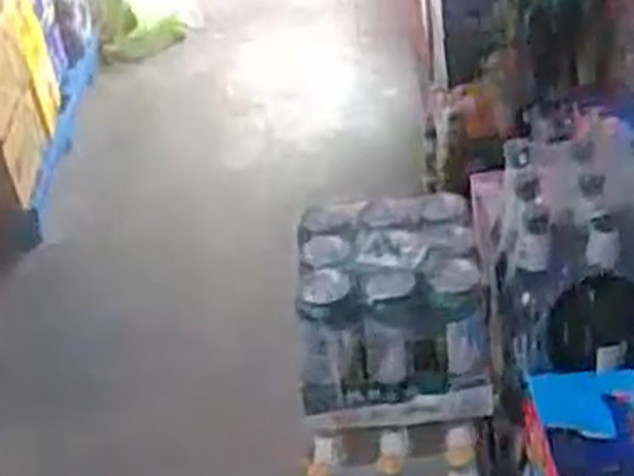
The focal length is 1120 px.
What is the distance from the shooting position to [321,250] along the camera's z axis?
1.209 m

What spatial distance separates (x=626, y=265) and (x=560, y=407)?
16.2 cm

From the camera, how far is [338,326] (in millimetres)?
1148

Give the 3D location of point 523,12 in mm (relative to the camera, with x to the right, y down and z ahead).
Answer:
(450, -487, 2437)

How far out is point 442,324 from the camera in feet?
3.741

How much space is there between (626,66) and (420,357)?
141.2 cm

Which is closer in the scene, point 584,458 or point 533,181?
point 584,458

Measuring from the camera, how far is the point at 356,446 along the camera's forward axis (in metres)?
1.215

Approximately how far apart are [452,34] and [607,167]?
5.326ft

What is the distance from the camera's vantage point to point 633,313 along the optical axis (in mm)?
1148

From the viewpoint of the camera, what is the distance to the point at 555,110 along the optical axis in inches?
96.00

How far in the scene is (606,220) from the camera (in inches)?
45.04

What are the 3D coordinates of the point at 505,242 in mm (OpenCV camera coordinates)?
(199, 4, 1171)

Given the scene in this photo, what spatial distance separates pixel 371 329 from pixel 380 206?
18.9 cm

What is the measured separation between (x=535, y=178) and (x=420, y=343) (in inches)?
8.93

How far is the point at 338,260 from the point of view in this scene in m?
1.189

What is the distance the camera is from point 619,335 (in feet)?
3.811

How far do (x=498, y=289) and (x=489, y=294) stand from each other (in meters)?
0.035

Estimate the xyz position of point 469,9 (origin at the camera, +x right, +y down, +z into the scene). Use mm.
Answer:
(363, -537, 2659)
